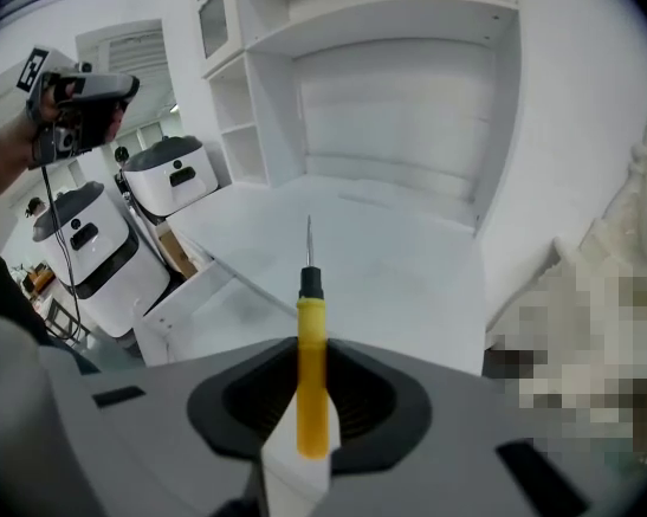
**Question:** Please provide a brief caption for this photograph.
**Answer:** Gripper holding a tool before a white desk

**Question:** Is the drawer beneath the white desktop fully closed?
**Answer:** No, the drawer is open.

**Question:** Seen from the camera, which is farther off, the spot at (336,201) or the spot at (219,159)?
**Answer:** It's the spot at (219,159).

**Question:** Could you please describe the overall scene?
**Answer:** The view looks past a gripper towards a largely empty white desk with shelving above it. On the left are rounded white machines with dark tops, and a hand holds up a device fitted with a black-and-white marker. Pale fabric lies on the right, where part of the image is pixelated.

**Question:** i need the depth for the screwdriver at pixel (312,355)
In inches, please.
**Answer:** Somewhere near 4.1 inches.

